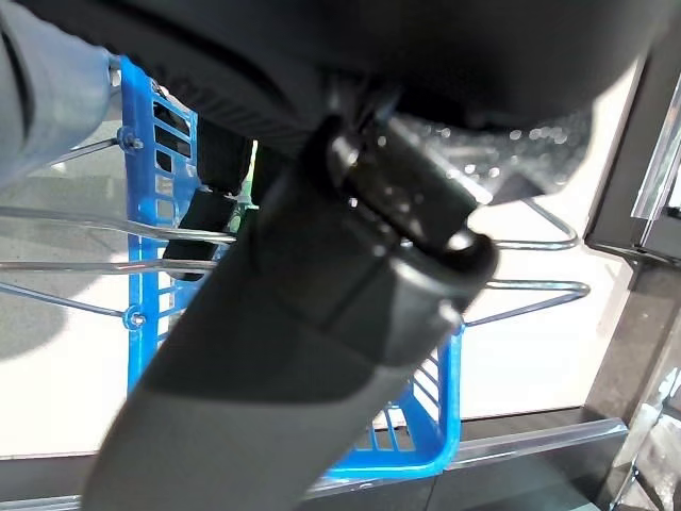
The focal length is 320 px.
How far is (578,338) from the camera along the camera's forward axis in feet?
3.298

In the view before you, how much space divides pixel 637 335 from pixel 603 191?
1.687ft

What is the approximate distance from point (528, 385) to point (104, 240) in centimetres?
111.6

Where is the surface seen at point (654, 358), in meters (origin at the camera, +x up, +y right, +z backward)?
(-0.267, 0.959, -0.968)

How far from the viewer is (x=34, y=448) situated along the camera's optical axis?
1.664 feet

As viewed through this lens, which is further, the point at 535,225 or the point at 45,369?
the point at 535,225

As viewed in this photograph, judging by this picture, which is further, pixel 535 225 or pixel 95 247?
pixel 535 225

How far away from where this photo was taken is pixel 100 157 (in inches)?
17.72

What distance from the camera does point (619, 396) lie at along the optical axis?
103.1cm

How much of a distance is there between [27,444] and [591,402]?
149.9 cm

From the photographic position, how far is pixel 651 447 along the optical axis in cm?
105.3

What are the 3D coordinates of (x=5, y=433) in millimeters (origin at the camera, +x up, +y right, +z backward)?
(-255, -526, -489)

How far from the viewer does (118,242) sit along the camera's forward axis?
483 millimetres

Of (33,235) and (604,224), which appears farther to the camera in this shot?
(604,224)

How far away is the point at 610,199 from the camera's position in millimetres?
826

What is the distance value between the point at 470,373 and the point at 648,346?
621 millimetres

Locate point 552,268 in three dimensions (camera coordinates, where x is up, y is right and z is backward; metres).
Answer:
(0.006, 0.569, -0.866)

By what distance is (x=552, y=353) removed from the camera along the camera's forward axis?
97.7 cm

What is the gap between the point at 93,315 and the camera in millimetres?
495

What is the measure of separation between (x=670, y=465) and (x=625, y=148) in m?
1.025

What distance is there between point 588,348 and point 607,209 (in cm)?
48.2
